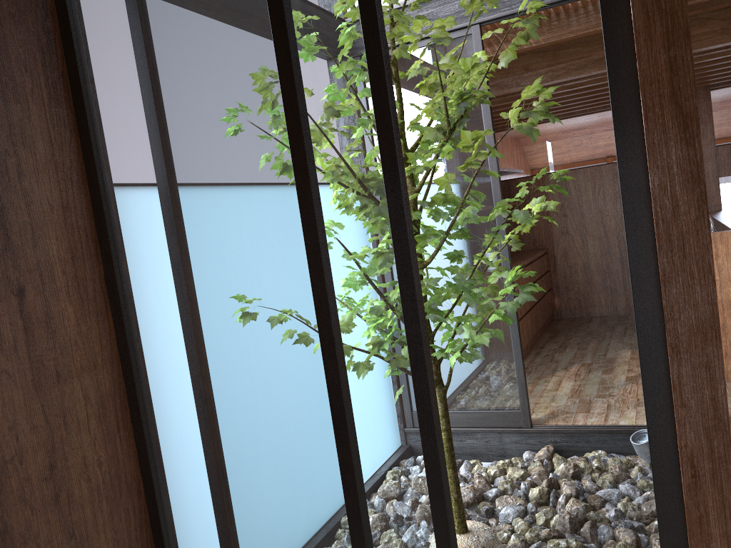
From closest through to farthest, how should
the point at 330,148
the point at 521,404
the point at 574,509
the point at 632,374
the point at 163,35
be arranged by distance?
the point at 330,148, the point at 163,35, the point at 574,509, the point at 521,404, the point at 632,374

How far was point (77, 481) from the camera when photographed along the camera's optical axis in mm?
1797

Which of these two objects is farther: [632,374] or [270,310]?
[632,374]

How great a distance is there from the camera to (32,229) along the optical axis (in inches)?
68.8

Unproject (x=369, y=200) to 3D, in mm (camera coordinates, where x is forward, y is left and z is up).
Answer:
(1632, 17, 200)

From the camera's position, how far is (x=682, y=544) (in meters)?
1.41

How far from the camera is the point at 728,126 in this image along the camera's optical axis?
594 cm

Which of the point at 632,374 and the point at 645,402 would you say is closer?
the point at 645,402

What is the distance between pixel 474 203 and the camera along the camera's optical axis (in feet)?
7.28

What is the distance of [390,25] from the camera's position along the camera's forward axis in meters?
2.60

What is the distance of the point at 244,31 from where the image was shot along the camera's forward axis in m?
1.66

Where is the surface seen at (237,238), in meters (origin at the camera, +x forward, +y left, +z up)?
(1.76, 0.38, 0.11)

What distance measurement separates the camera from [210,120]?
1739 millimetres

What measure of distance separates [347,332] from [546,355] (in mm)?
3874

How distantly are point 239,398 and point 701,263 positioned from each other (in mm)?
1245

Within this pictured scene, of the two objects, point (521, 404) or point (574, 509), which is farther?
point (521, 404)

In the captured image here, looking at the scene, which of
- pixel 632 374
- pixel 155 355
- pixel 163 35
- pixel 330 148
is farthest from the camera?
pixel 632 374

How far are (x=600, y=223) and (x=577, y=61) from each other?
2419 millimetres

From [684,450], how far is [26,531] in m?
1.62

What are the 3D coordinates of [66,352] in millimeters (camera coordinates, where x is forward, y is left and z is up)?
(1805, 884, -215)

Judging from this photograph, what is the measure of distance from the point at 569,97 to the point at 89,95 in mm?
4497

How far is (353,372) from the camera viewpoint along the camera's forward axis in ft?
5.64

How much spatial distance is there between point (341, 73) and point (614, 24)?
0.65 meters
